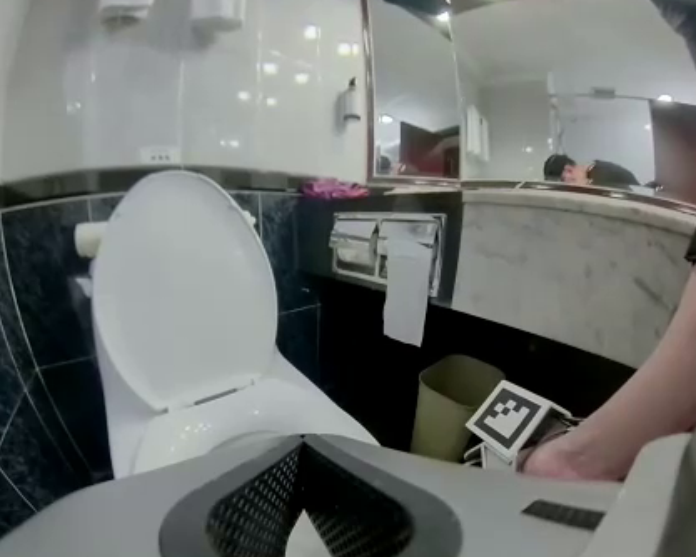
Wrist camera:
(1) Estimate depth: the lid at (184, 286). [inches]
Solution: 16.2
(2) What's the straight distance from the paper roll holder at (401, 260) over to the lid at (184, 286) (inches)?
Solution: 17.5
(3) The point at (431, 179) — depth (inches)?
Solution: 40.2
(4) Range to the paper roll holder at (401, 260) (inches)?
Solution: 21.9
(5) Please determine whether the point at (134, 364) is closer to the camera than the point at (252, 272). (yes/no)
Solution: Yes
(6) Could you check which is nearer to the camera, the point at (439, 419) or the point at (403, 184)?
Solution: point at (439, 419)
